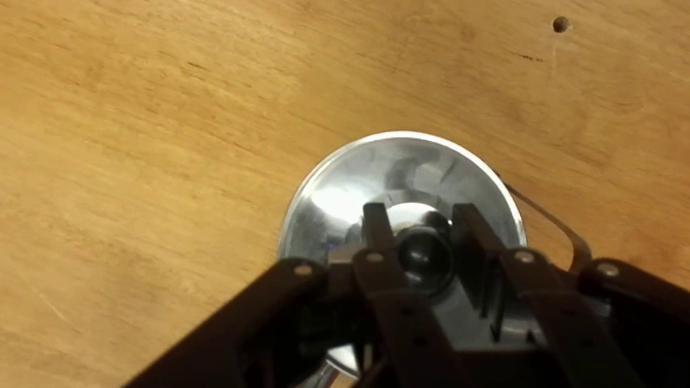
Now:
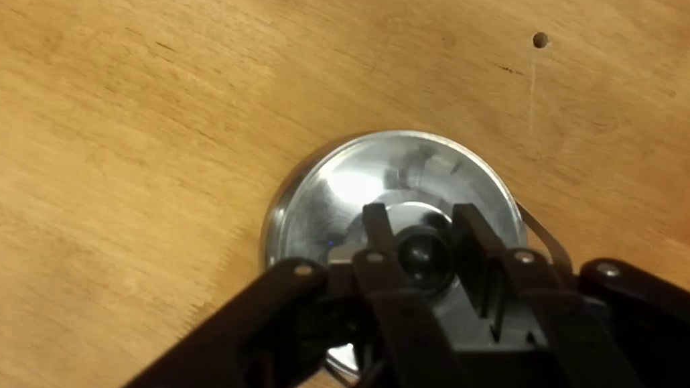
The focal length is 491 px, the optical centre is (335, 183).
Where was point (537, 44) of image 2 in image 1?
[557, 29]
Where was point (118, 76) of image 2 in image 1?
[157, 98]
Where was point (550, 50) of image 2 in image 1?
[571, 34]
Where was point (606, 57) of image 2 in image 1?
[629, 35]
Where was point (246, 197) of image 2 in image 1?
[284, 201]
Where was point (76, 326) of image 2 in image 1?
[144, 324]
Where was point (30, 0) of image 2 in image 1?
[70, 33]
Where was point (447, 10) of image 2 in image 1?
[464, 3]
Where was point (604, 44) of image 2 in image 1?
[627, 22]
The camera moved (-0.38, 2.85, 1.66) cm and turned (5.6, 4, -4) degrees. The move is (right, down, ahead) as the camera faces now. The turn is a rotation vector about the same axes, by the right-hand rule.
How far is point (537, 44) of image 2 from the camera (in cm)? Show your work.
Same point in image 1: (557, 29)
Lens distortion: small
With the camera's turn undone = (557, 29) rotated by (-5.6, -4, 4) degrees = (520, 98)
Shift in y = 98 − 44 = 54 px
Pixels from centre = 98 − 183 = -85 px
Depth = (focal length × move down − pixels from centre × move ahead) / shift = (491 × 2.85 − (-85) × 1.66) / 54 = (1399.35 − (-141.1)) / 54 = 1540.45 / 54 = 28.5 cm
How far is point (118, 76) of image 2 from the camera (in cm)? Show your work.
Same point in image 1: (157, 98)
Lens distortion: small
With the camera's turn undone = (157, 98) rotated by (-5.6, -4, 4) degrees = (125, 132)
Shift in y = 132 − 76 = 56 px
Pixels from centre = 132 − 183 = -51 px
Depth = (focal length × move down − pixels from centre × move ahead) / shift = (491 × 2.85 − (-51) × 1.66) / 56 = (1399.35 − (-84.66)) / 56 = 1484.01 / 56 = 26.5 cm
